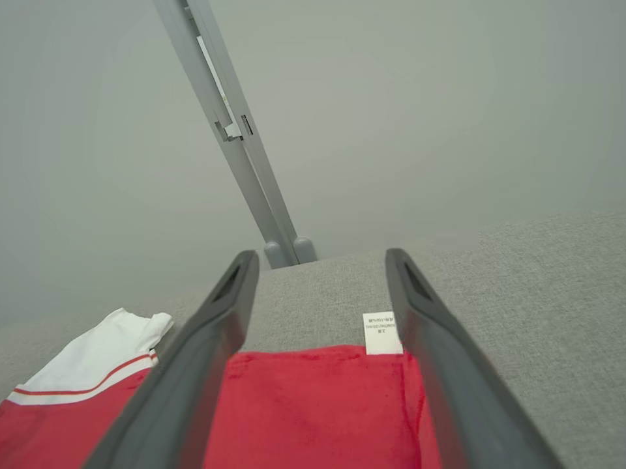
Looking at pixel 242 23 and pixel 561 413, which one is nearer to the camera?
pixel 561 413

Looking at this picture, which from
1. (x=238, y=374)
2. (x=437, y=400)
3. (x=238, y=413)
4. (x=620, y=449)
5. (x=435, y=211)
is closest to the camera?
(x=437, y=400)

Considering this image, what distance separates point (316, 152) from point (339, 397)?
45.5 centimetres

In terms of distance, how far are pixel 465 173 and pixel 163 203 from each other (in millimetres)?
605

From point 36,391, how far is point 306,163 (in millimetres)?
490

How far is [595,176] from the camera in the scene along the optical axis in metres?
0.573

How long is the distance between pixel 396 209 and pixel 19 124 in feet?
2.487

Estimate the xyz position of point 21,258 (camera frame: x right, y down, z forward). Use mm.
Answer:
(-736, 60, 784)

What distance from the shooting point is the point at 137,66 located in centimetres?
53.6

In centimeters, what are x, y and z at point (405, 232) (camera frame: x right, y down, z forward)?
(19.4, -0.4, 66.6)

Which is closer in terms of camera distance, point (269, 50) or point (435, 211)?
point (269, 50)

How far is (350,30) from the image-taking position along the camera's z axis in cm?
48.2

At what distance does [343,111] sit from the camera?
0.546m

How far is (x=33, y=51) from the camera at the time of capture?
0.529m

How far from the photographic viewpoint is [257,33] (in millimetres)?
493

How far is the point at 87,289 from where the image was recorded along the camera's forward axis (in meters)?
0.827

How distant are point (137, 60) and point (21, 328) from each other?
1.503ft

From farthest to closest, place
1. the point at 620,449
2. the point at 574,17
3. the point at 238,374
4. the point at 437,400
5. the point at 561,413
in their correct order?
the point at 574,17 → the point at 238,374 → the point at 561,413 → the point at 620,449 → the point at 437,400

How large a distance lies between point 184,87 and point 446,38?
0.432m

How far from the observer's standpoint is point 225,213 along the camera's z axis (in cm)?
68.2

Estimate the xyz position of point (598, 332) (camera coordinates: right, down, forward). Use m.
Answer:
(0.193, 0.066, 0.211)

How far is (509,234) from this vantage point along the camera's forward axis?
33.1 cm
